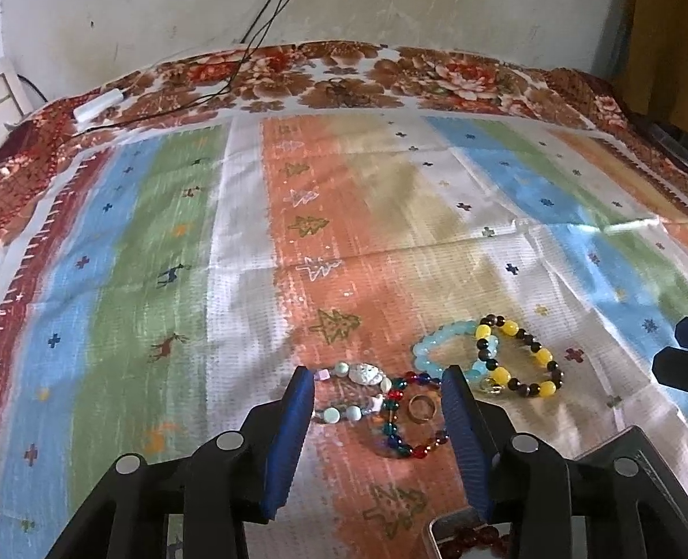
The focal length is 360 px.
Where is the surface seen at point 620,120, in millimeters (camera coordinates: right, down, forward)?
(884, -537, 811)

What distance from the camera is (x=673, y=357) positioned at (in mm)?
104

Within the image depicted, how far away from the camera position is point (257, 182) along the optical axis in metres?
0.446

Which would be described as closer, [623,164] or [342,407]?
[342,407]

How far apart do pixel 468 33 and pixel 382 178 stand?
0.827 meters

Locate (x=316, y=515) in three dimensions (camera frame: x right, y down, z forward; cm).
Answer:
(-1.9, 13.9, 17.6)

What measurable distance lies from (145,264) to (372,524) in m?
0.313

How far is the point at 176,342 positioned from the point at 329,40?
0.935m

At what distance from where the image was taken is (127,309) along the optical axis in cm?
28.5

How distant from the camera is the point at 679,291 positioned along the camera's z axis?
0.320m

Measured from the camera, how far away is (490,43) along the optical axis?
0.894m

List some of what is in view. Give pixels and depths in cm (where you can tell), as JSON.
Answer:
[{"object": "pearly shell bracelet", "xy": [365, 373]}, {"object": "tin", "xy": [432, 551], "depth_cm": 11.4}, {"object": "multicoloured glass-bead bracelet", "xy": [422, 450]}, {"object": "pale blue bracelet", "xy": [433, 341]}, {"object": "yellow-and-dark bead bracelet", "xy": [544, 356]}, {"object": "striped cloth", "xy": [232, 255], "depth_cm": 34.3}]

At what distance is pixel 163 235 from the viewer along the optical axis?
362 mm

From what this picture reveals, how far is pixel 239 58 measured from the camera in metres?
0.801

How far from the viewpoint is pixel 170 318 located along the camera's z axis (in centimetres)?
28.1

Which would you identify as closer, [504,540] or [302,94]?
[504,540]

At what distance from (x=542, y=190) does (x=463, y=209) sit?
171 mm

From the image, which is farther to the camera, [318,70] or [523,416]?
[318,70]
